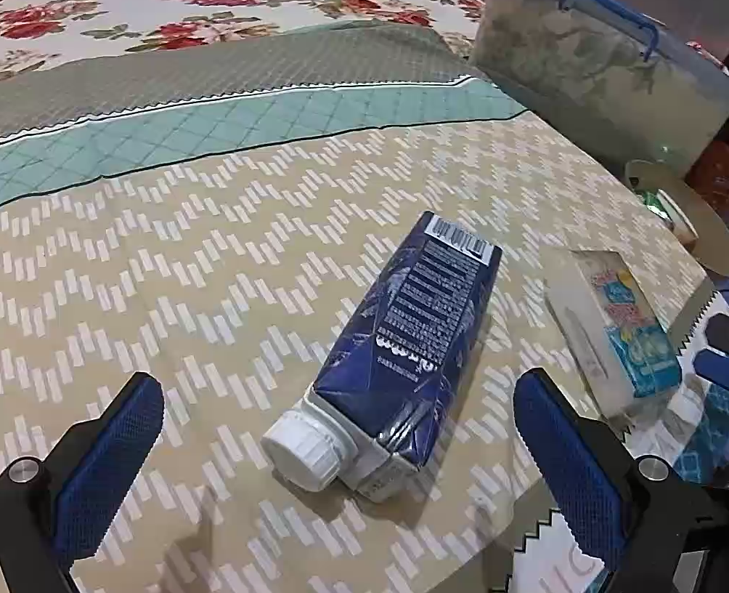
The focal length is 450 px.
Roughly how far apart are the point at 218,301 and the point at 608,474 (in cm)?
18.2

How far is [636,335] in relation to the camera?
0.221m

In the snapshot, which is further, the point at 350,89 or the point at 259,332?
the point at 350,89

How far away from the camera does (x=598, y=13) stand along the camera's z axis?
0.450 meters

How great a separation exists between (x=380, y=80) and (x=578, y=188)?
0.240 meters

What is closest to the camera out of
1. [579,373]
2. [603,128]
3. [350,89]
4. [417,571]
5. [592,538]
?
[592,538]

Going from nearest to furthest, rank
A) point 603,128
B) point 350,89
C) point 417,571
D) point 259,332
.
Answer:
point 417,571 → point 259,332 → point 350,89 → point 603,128

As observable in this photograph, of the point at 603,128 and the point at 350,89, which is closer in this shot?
the point at 350,89

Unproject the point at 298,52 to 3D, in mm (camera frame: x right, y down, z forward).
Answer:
(-74, -279, 455)

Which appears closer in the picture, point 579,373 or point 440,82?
point 579,373

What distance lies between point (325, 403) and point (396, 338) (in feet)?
0.118

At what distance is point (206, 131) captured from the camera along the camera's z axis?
301 millimetres

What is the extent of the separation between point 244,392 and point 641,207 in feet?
1.390

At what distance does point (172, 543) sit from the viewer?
0.439ft

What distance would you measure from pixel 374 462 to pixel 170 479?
7.8cm

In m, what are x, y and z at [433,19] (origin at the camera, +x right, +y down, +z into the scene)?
(0.174, -0.650, 0.905)

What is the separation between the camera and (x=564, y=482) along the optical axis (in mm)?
87

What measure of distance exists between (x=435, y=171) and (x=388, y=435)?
0.249m

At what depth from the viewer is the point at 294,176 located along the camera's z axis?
287mm

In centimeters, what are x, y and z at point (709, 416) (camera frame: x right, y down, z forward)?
(24.8, 9.2, 24.1)

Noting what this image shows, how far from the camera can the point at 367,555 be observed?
15.2cm

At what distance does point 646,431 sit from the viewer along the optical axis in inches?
8.81

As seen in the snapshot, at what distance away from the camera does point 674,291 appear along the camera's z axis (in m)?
0.325
